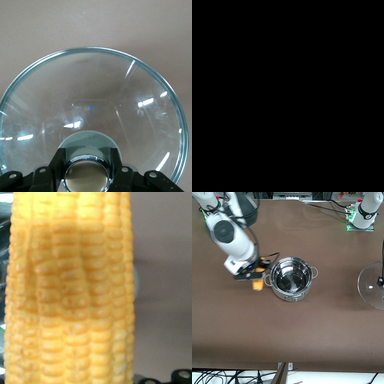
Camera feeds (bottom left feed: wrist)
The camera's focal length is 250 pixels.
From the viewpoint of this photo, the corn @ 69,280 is 0.092 metres away.
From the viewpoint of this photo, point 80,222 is 0.090 metres away.
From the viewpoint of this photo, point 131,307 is 0.104 metres away.
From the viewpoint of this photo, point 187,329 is 0.420 metres away.
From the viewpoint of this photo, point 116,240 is 0.095 metres away.
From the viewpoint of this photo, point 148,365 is 0.450 metres away.
